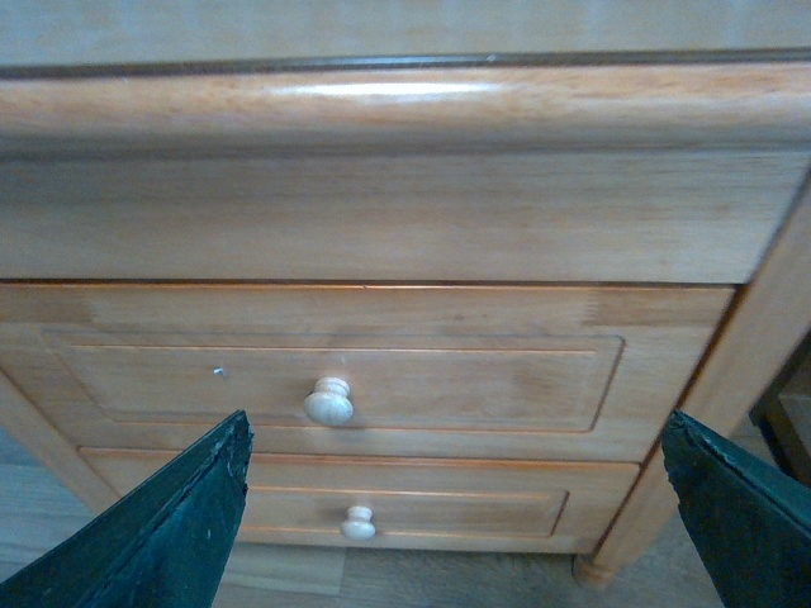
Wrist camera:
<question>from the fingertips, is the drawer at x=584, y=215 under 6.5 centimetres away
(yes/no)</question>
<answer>No</answer>
